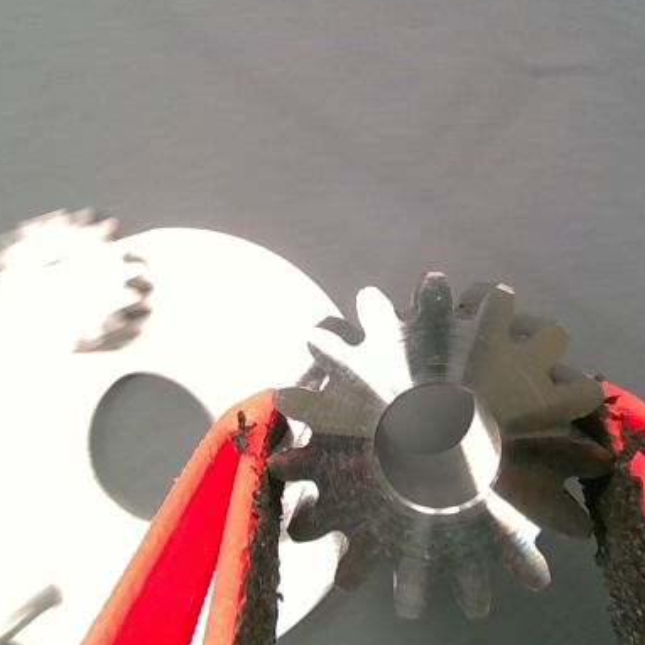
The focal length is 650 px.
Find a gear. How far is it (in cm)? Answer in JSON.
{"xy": [443, 453], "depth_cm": 8.7}
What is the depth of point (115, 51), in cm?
22.0
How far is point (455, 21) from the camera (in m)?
0.216
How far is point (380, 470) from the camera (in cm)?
7.8
